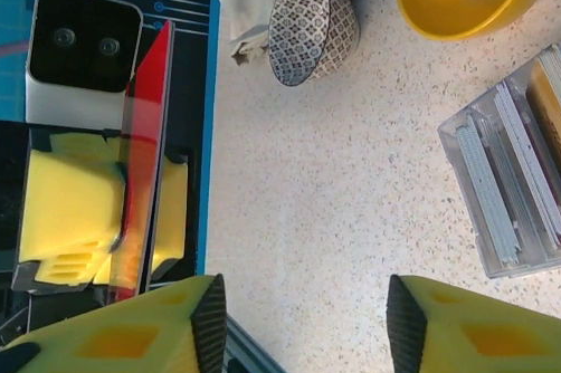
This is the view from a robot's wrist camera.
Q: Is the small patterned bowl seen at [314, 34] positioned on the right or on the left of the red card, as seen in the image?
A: right
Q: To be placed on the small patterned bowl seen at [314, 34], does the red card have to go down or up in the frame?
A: up
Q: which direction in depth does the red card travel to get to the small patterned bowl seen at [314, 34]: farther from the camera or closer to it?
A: farther
